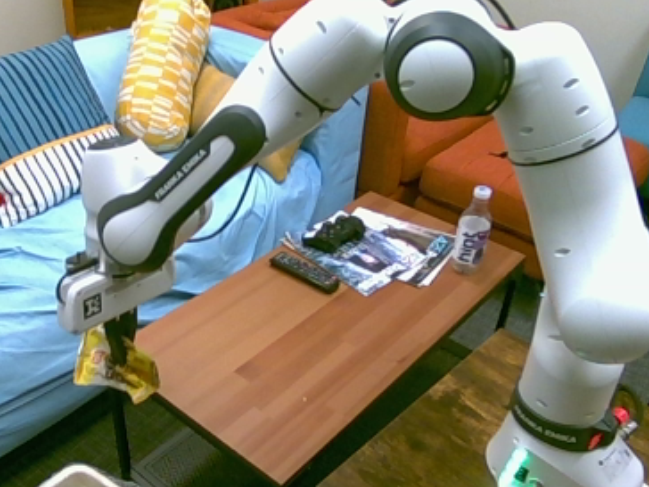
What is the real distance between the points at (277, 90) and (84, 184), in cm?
30.4
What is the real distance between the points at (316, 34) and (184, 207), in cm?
23.7
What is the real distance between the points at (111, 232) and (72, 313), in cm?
16.9
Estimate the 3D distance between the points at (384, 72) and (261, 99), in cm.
13.5
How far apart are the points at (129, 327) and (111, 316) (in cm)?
5.3
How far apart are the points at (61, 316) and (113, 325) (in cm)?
9.1
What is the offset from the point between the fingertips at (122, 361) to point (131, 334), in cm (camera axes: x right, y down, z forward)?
1.7, -4.3, -2.2
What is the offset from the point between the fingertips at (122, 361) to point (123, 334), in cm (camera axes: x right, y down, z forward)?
0.9, -4.4, -3.5
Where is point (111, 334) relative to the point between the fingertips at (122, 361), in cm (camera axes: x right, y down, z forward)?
-1.0, -4.4, -3.6
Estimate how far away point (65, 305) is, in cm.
96.0
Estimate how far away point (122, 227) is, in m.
0.834
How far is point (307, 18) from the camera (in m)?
0.748
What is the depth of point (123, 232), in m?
0.834
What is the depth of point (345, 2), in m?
0.726
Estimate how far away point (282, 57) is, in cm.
76.2
